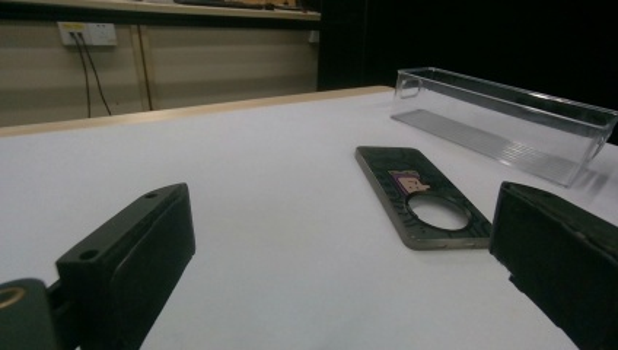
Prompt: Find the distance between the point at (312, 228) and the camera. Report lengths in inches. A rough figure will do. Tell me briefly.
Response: The point at (312, 228) lies at roughly 10 in from the camera.

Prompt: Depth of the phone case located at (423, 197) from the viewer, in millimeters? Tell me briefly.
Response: The distance between the lens and the phone case located at (423, 197) is 298 mm.

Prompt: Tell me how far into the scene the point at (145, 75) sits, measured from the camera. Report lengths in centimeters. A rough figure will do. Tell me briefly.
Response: The point at (145, 75) is at a depth of 135 cm.

